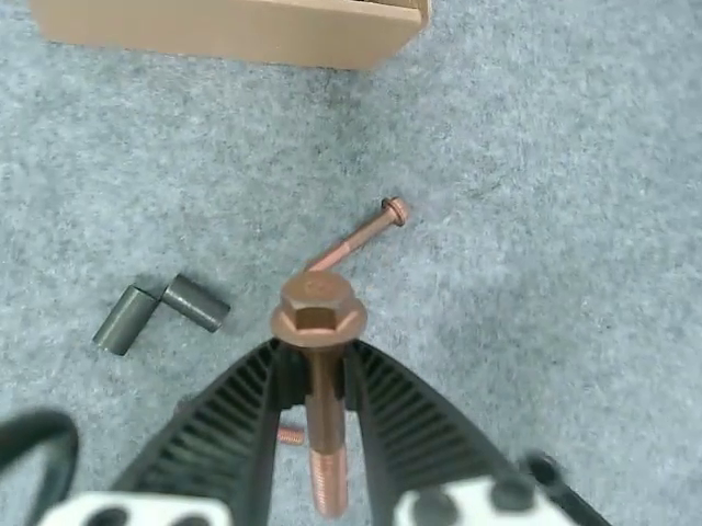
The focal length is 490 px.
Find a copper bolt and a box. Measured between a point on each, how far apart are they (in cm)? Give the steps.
Copper bolt: at (393, 208), depth ≈ 30.9 cm
Box: at (327, 33), depth ≈ 26.2 cm
Gap in the image plane ≈ 9.5 cm
Depth gap = 30.9 - 26.2 = 4.7 cm
Distance = √(gap in the image plane² + depth gap²) = √(9.5² + 4.7²) = 10.6 cm
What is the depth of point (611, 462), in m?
0.377
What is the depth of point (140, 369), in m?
0.270
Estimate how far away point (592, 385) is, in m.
0.373
